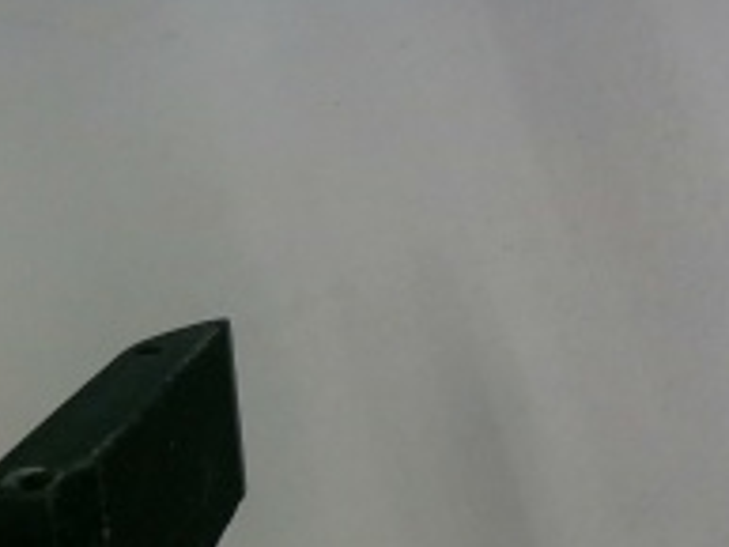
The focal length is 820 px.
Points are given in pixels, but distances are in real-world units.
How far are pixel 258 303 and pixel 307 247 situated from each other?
0.065 feet

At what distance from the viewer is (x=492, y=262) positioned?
21.8 cm

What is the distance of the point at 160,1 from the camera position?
24.9cm

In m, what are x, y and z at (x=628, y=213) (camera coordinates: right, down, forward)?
(0.072, -0.016, 0.217)

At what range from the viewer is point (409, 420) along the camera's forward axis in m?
0.211

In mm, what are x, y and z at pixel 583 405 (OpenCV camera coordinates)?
(57, 34, 206)

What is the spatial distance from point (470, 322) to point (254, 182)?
7.0 cm

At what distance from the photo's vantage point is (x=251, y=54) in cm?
24.1

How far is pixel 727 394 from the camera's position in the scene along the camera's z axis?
203 millimetres

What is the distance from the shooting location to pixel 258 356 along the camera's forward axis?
0.721ft

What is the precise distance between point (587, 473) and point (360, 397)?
0.202 ft

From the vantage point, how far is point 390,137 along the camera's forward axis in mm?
230

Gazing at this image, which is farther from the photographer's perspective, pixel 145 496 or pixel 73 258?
pixel 73 258

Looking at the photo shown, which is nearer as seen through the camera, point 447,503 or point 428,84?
point 447,503

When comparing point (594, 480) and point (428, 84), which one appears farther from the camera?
point (428, 84)

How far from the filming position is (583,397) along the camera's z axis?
207mm

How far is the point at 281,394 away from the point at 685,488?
107 mm

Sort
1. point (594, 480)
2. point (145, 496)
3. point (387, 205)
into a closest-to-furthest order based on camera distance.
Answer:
point (145, 496) < point (594, 480) < point (387, 205)

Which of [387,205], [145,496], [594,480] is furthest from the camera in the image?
[387,205]

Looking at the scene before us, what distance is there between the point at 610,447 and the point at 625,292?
0.135 ft

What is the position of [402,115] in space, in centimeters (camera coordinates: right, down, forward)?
(1.1, -4.4, 23.2)

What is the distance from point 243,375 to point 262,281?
0.026m

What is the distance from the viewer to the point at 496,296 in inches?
8.51
